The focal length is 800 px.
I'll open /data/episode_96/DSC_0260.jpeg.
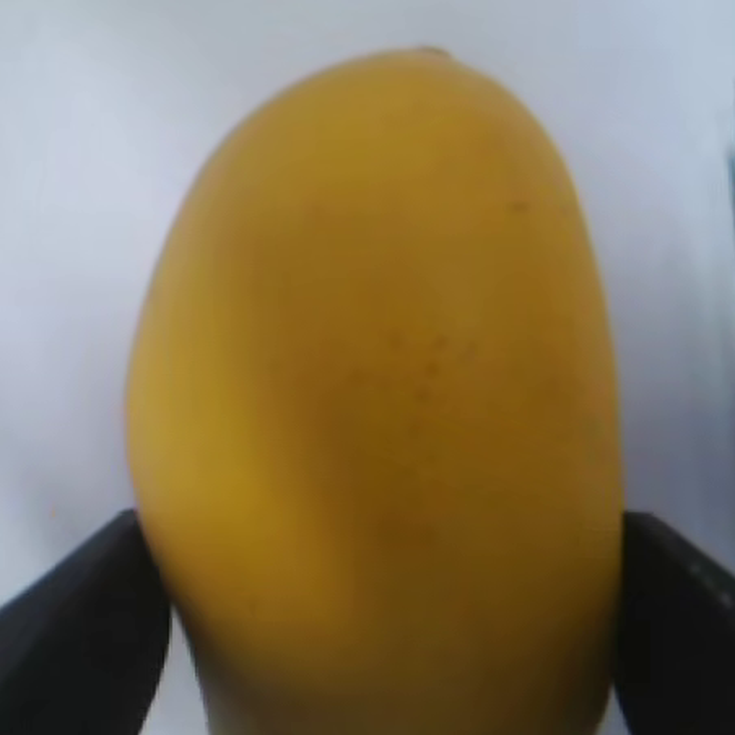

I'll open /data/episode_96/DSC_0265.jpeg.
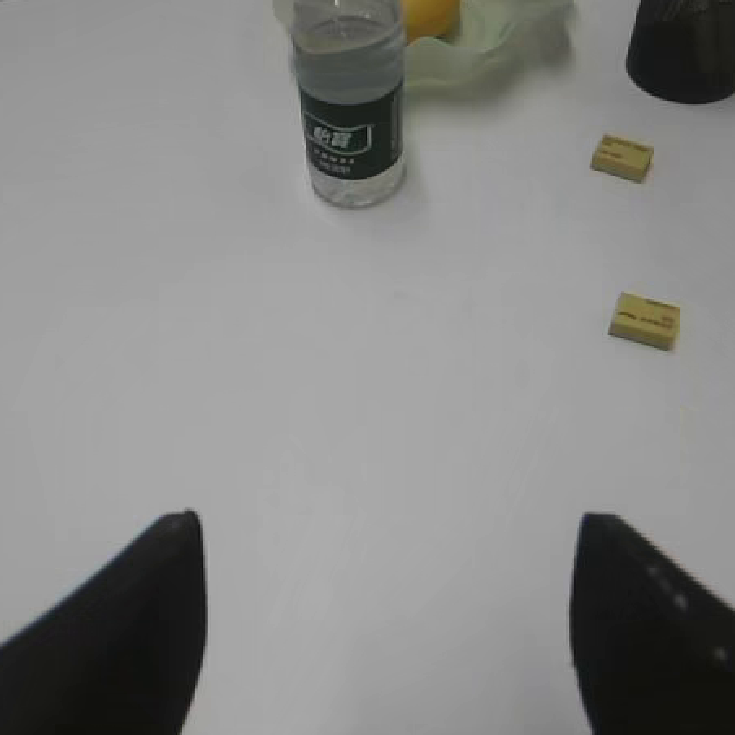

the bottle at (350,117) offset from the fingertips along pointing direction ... 348mm
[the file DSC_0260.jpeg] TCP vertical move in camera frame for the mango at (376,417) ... Up
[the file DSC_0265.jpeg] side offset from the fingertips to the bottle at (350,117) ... 14mm left
